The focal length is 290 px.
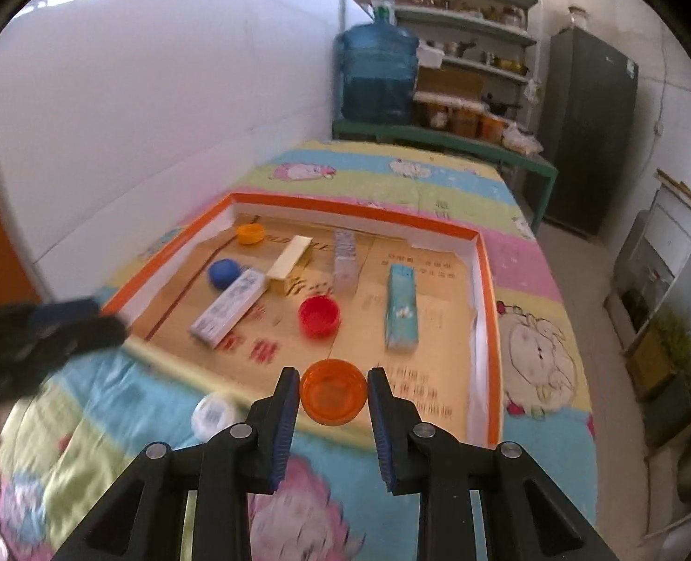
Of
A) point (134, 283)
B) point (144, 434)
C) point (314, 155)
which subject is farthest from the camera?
point (314, 155)

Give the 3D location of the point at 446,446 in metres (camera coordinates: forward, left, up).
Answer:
(0.063, -0.027, -0.043)

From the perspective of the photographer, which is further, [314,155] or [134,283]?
[314,155]

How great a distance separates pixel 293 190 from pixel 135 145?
0.246 meters

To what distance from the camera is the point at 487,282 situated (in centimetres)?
22.3

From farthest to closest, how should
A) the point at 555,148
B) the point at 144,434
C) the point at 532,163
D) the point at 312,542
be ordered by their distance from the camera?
the point at 555,148 → the point at 532,163 → the point at 144,434 → the point at 312,542

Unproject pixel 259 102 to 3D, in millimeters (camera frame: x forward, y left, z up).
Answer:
(481, 167, 364)

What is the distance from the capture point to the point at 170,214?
1.138ft

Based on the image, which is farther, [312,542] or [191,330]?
[191,330]

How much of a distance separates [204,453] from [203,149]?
449mm

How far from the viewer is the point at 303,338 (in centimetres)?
20.6

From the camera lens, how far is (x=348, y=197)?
401 millimetres

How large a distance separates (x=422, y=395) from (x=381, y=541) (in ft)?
0.324

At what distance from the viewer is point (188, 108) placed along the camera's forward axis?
0.319 metres

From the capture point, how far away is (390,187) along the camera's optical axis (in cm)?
44.1

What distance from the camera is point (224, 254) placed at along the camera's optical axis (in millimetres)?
274

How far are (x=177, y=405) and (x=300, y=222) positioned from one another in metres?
0.240

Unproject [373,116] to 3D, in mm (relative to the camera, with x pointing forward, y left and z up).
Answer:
(886, -101, 575)

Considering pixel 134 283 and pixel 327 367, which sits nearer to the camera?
pixel 327 367

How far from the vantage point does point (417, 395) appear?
0.573 ft

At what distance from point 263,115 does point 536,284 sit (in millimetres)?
566

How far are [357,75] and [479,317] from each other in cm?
97.1

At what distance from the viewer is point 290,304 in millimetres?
229
